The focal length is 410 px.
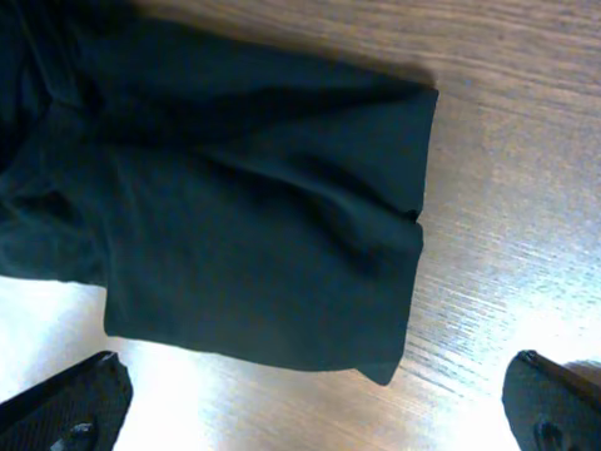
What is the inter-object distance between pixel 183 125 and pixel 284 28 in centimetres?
8.6

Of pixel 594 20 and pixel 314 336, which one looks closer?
pixel 594 20

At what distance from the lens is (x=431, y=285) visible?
229 mm

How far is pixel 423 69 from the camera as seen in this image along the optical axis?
7.61 inches

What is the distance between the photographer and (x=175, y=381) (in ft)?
1.158

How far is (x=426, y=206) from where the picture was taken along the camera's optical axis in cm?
21.5

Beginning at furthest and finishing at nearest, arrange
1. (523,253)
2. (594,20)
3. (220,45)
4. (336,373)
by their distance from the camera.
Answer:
1. (336,373)
2. (220,45)
3. (523,253)
4. (594,20)

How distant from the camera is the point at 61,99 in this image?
27.5 centimetres

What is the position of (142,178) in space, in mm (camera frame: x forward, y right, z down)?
(260, -100, -30)

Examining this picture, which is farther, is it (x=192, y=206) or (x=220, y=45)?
(x=192, y=206)

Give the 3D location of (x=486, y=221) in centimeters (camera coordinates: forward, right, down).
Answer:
(20.5, 9.6, -0.2)

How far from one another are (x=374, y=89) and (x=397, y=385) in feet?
0.601

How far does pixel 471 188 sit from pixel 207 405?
0.915 ft

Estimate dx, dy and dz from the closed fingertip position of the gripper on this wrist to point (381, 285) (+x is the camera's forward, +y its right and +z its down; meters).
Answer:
(0.135, 0.043, -0.001)

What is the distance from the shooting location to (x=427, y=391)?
9.98 inches

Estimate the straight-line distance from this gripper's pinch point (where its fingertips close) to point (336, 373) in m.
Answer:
0.197

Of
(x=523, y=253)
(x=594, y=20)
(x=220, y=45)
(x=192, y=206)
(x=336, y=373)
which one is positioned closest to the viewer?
(x=594, y=20)

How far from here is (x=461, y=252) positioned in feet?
0.707

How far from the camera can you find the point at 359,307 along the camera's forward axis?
0.773 ft

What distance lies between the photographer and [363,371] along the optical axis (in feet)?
0.846

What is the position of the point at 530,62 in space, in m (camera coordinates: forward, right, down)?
(0.175, 0.102, -0.072)

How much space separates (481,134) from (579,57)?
0.049m

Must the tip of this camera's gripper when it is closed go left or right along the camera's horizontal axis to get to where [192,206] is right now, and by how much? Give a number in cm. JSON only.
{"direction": "left", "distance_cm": 6.9}

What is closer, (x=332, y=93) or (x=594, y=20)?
(x=594, y=20)

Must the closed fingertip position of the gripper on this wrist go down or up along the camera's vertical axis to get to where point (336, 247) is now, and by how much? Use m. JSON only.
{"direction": "up", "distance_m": 0.022}

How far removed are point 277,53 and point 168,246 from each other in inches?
5.39
